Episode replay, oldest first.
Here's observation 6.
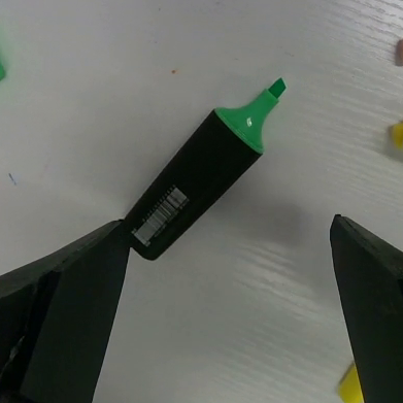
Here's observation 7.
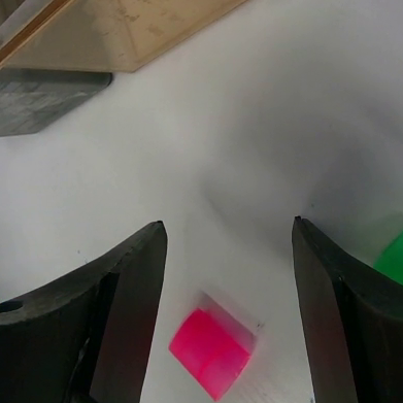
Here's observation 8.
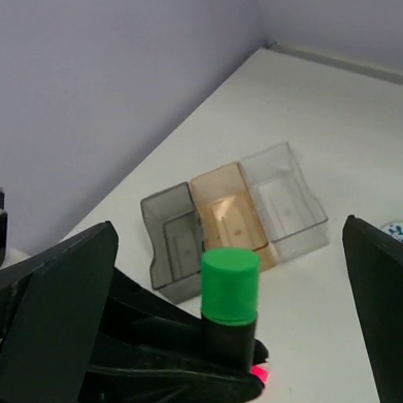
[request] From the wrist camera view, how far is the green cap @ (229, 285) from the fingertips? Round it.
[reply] It measures 4 centimetres.
